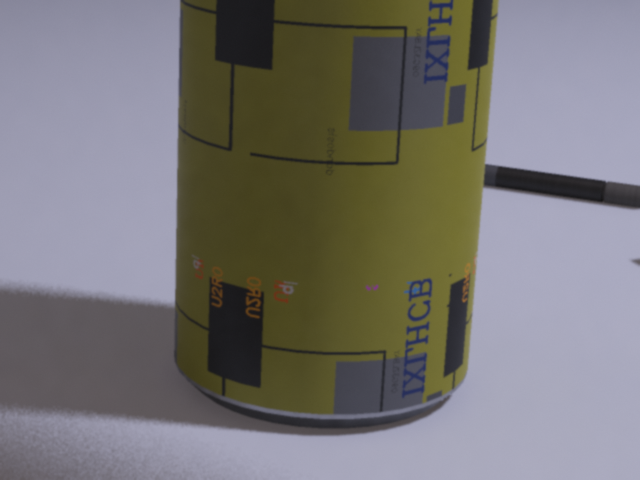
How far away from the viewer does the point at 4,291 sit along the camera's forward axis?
0.36 m

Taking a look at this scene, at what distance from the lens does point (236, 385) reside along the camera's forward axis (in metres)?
0.28

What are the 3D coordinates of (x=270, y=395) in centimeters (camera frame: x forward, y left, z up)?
(28.2, 1.0, -3.2)

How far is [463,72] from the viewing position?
0.27 m

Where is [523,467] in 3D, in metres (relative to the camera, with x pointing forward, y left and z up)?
(0.274, -0.040, -0.045)

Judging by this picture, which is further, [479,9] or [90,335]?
[90,335]

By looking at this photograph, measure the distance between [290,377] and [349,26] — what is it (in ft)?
0.23

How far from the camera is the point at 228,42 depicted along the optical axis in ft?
0.88

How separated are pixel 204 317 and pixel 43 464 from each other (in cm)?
4.5

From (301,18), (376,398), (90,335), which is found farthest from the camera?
(90,335)

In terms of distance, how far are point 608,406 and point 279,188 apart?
9.2 cm

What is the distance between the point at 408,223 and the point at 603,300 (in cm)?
11.7

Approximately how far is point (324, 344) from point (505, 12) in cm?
67.6

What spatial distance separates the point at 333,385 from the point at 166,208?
0.559ft

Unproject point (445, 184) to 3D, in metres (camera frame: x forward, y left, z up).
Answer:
(0.277, -0.025, 0.011)

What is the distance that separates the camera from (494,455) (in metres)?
0.28

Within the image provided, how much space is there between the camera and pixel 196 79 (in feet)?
0.91

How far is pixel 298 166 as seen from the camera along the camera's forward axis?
0.877 feet

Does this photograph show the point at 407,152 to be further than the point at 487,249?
No

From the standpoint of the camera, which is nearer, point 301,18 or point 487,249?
point 301,18

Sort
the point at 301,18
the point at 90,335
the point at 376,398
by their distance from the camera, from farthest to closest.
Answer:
the point at 90,335 → the point at 376,398 → the point at 301,18

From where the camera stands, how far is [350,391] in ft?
0.92

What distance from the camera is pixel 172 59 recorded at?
693mm
